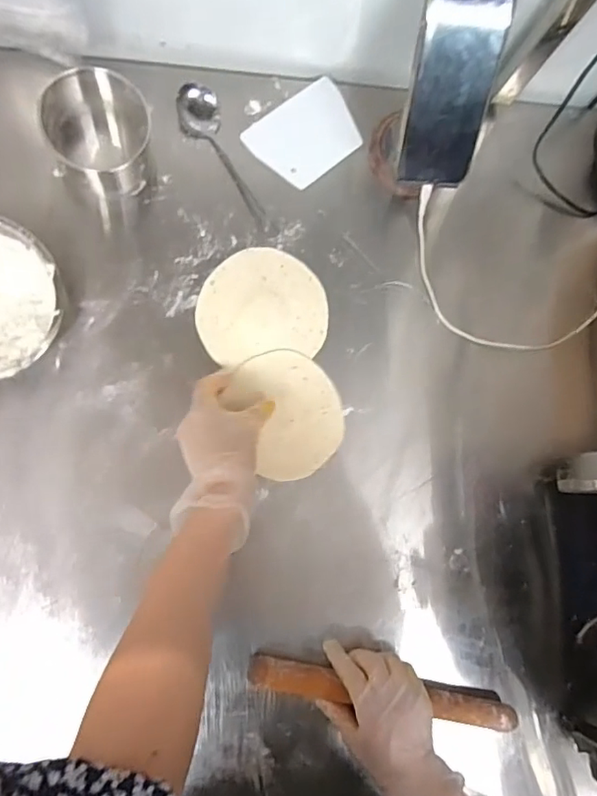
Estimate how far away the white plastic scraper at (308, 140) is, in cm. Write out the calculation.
Edges: (257, 159), (344, 100)
Actual span across the line of sight ≈ 11.4 cm
Span in pixels = sqrt((344 - 257)^2 + (159 - 100)^2) = 105 px
Focal length ≈ 540 px
Distance = focal length * actual span / span in pixels = 540 * 11.4 / 105 = 58.6 cm
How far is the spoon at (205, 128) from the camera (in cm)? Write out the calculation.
Edges: (201, 85), (261, 232)
Actual span across the line of sight ≈ 16.2 cm
Span in pixels = sqrt((261 - 201)^2 + (232 - 85)^2) = 159 px
Distance = focal length * actual span / span in pixels = 540 * 16.2 / 159 = 55.0 cm
